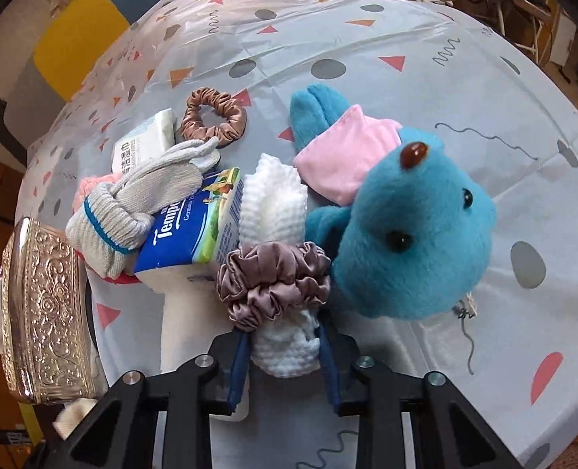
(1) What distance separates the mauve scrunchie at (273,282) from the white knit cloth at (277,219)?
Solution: 1.1 in
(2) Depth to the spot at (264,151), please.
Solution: 6.6 in
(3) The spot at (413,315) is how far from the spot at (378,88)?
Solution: 6.6 in
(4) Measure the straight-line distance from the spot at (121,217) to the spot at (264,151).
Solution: 4.2 in
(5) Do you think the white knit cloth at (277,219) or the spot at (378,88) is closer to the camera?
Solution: The white knit cloth at (277,219)
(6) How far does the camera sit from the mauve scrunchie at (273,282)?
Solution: 3.8 in
